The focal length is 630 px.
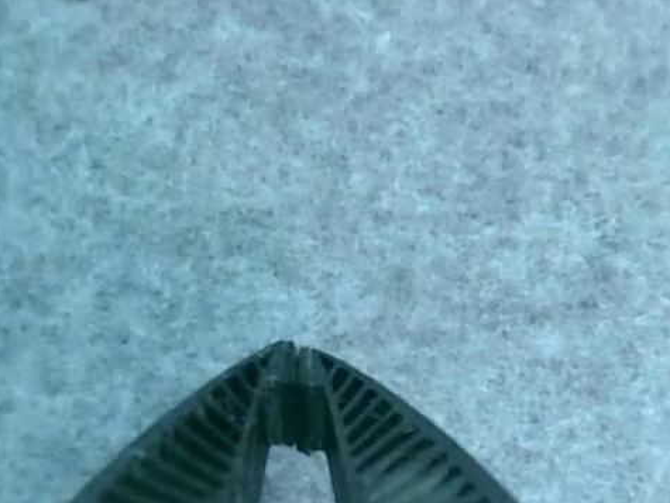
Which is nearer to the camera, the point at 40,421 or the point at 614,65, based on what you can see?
the point at 40,421

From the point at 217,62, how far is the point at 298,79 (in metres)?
0.017

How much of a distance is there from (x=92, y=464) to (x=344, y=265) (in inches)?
2.43

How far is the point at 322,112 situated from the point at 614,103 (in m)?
0.067

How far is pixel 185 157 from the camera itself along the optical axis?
0.131 meters

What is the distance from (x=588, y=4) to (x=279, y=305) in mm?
99

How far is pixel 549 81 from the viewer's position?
0.143 meters

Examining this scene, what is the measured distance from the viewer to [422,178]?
5.39 inches

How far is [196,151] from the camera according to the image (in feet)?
0.432

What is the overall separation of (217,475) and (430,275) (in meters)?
0.064

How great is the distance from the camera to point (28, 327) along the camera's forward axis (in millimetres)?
124

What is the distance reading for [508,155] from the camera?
14.0 cm

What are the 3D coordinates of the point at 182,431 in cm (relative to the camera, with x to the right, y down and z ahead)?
(-2.3, 2.7, 9.6)

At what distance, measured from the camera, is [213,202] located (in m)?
0.131

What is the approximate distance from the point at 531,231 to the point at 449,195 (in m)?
0.020

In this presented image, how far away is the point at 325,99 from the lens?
13.6cm

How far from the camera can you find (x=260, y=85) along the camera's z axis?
0.135 meters

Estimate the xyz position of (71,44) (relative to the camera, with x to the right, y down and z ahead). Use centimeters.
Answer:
(-5.4, -4.2, 13.2)

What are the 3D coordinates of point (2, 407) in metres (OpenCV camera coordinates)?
(-0.063, 0.029, 0.122)
